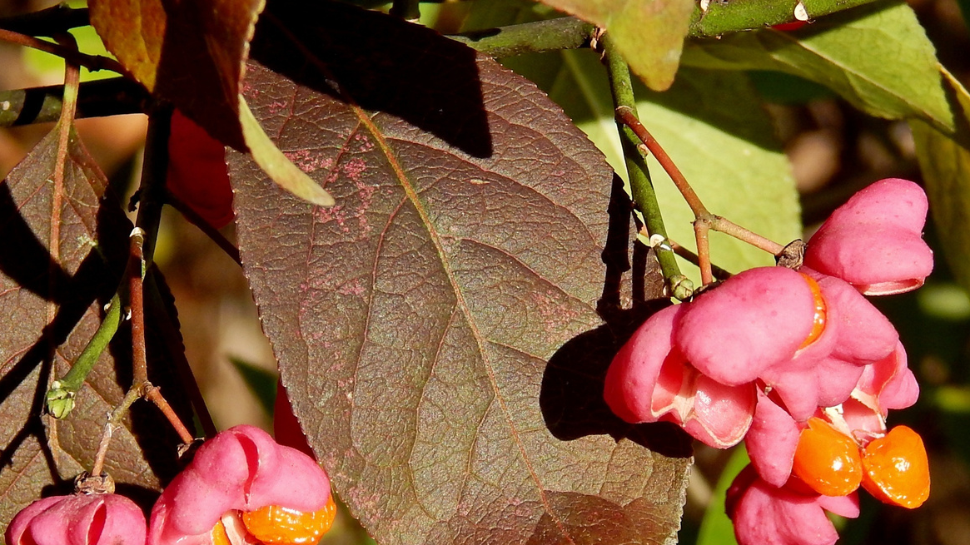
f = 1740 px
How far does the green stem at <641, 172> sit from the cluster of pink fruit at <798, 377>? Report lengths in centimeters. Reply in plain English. The direct distance between the cluster of pink fruit at <798, 377> and the green stem at <641, 172> works out to 2.2 centimeters.
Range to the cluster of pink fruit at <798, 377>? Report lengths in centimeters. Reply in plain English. The range from the camera to the cluster of pink fruit at <798, 377> is 12.3 centimeters.
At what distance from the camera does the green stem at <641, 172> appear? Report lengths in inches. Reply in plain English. The green stem at <641, 172> has a depth from the camera of 5.3 inches.
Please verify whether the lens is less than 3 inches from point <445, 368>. no
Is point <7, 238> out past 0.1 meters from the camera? yes
